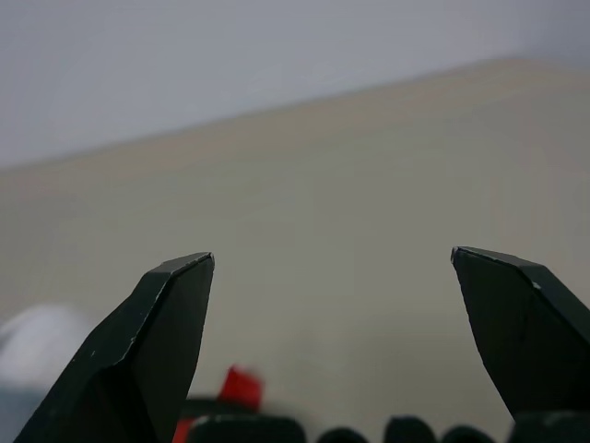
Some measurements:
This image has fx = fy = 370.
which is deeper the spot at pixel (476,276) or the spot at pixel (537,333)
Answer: The spot at pixel (476,276) is further.
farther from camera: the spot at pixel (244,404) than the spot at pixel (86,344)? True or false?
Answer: True
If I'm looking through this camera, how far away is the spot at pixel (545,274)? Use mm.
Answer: Maybe 74 mm.
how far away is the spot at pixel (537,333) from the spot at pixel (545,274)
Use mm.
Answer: I get 13 mm.
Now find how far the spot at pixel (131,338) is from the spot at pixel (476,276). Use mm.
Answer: About 80 mm, straight-line.
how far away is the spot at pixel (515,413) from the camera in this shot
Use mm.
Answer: Around 75 mm.
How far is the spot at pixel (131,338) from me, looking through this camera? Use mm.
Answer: I'd say 61 mm.
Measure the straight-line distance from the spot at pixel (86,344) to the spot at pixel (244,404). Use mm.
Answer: I'd say 134 mm.
